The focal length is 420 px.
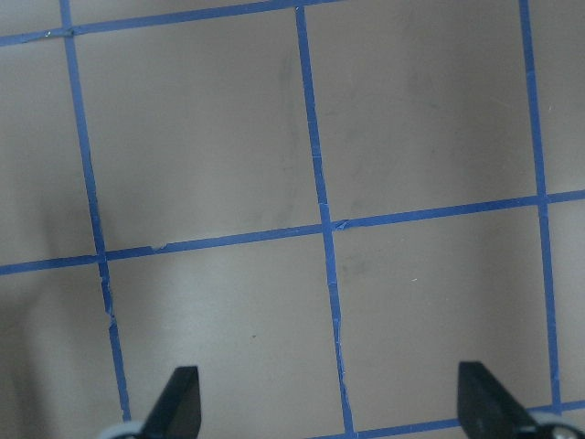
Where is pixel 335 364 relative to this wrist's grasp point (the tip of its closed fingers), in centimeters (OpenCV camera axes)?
(3.4, 9.9, 30.5)

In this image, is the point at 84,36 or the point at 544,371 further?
the point at 544,371

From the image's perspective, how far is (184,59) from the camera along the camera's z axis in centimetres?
44.4

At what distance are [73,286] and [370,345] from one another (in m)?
0.327

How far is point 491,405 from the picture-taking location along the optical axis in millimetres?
120

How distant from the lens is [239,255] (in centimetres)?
45.6

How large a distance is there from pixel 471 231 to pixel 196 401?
39.2 cm

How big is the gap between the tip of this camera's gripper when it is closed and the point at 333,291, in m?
0.302

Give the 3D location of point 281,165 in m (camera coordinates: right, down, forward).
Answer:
(-0.013, -0.059, 0.452)

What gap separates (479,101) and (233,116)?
261 mm

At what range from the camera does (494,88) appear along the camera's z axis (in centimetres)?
45.0

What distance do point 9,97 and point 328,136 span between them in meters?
0.338

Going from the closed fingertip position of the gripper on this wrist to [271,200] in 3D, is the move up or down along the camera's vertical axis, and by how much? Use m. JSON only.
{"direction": "up", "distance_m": 0.079}

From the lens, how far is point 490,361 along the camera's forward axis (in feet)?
1.535

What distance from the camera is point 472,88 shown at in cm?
45.0

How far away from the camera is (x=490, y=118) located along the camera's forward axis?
45.2cm

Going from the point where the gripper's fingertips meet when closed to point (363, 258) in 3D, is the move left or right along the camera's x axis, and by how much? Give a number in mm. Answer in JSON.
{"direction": "right", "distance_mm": 63}

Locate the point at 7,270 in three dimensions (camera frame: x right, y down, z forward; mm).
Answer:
(-306, 53, 452)

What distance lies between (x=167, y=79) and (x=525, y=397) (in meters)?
0.522

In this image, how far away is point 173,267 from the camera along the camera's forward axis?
45.6 centimetres

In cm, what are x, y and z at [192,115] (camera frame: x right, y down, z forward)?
(-10.7, -11.1, 44.7)

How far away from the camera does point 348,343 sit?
1.522ft

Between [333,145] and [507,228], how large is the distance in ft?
0.687
